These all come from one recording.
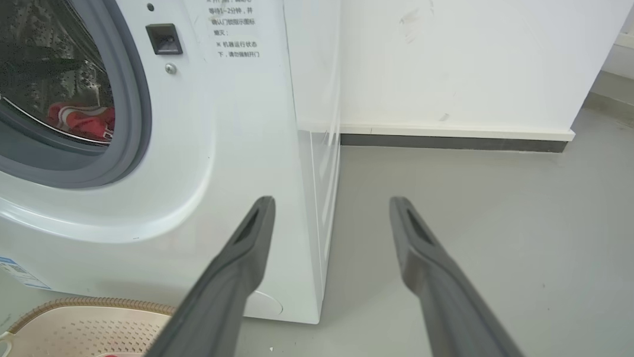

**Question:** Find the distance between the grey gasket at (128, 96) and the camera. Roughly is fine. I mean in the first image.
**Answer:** 10 inches.

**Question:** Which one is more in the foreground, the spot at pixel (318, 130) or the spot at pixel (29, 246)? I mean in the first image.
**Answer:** The spot at pixel (318, 130).

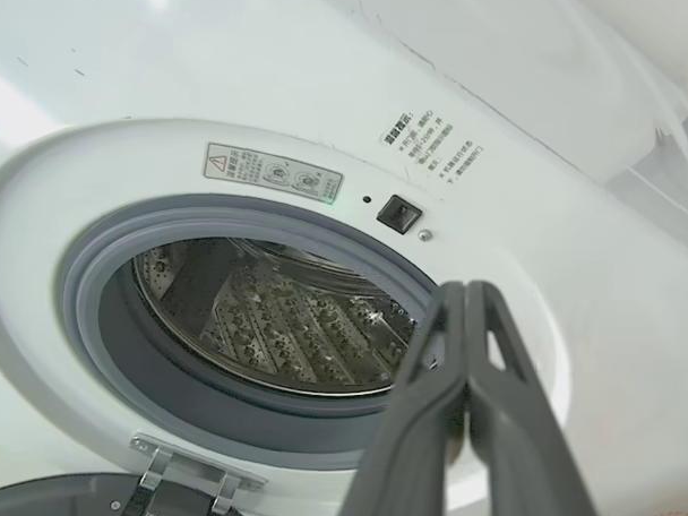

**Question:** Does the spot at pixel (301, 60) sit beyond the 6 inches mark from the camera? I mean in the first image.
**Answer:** Yep.

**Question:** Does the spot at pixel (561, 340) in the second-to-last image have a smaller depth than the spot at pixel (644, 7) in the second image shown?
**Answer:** Yep.

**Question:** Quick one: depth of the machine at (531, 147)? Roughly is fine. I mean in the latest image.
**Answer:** 11 inches.

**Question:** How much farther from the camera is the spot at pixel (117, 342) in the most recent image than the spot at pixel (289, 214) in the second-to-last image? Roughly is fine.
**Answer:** 9 inches.

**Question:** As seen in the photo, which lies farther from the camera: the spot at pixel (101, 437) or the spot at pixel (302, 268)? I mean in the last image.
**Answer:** The spot at pixel (302, 268).

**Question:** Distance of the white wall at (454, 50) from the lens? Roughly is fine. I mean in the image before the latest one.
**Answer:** 28 inches.

